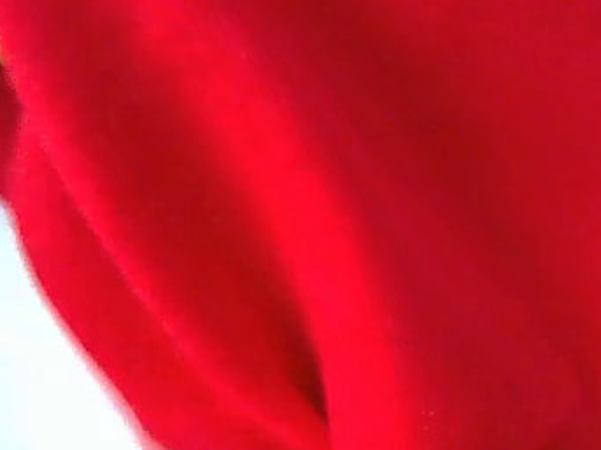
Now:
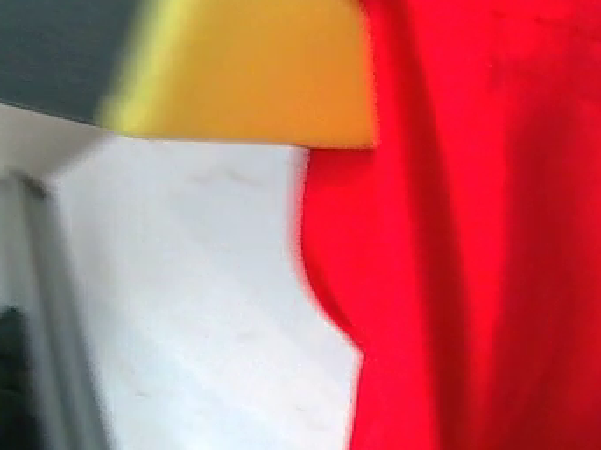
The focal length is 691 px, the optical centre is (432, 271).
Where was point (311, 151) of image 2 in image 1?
moved
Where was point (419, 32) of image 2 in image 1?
moved
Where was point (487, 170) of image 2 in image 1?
moved
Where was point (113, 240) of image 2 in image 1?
out of view
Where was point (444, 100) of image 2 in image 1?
moved
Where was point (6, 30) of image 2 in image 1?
out of view
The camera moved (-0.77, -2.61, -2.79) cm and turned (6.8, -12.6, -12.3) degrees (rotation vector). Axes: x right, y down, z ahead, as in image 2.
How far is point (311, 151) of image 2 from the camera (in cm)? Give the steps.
In image 1: it moved, so can't triangulate
Depth ~ 10.4 cm
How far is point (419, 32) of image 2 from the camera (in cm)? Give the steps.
In image 1: it moved, so can't triangulate
Depth ~ 8.5 cm
